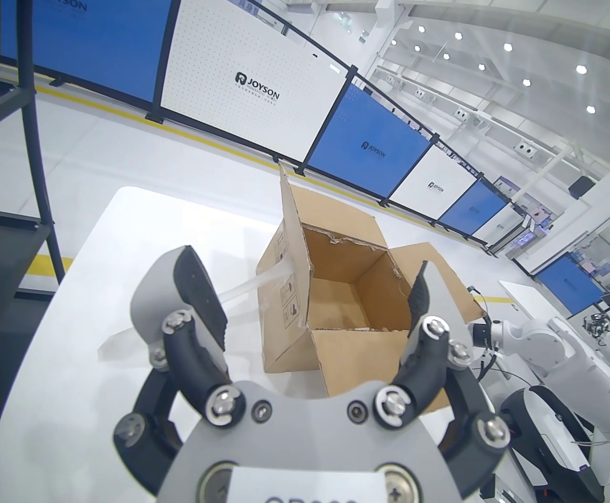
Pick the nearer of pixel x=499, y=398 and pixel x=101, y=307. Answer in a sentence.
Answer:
Pretty sure it's pixel x=101, y=307.
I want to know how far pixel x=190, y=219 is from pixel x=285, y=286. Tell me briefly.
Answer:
About 333mm apart.
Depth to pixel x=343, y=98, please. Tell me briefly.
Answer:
Maybe 2250mm.
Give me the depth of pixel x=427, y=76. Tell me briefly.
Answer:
6708mm from the camera.
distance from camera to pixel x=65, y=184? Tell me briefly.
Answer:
Estimated at 1132mm.
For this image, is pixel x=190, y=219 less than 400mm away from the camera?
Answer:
no
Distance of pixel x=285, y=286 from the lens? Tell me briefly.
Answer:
370mm from the camera.
